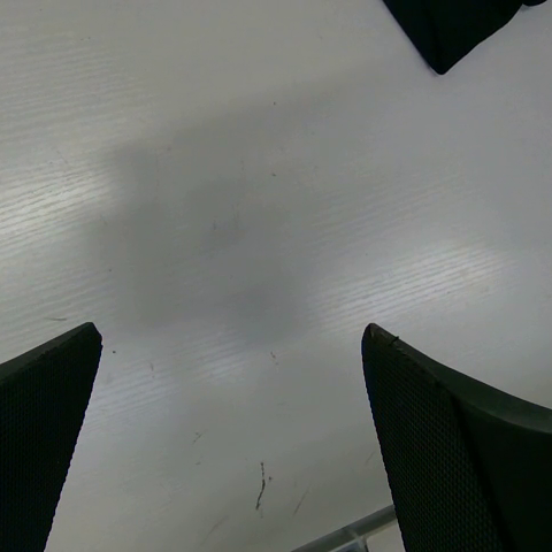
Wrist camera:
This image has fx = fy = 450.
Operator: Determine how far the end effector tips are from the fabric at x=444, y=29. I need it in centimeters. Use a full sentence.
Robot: The gap from the gripper tips to the fabric at x=444, y=29 is around 27.1 centimeters.
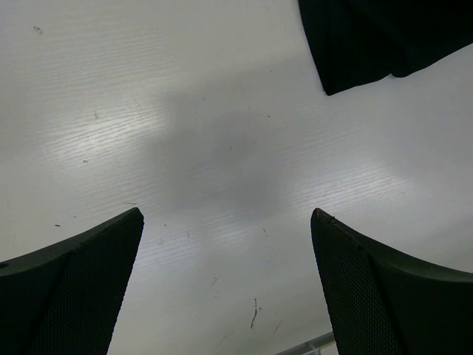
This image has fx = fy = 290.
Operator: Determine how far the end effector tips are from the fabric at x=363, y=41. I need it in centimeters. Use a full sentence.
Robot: The gap from the gripper tips to the fabric at x=363, y=41 is around 25.5 centimeters.
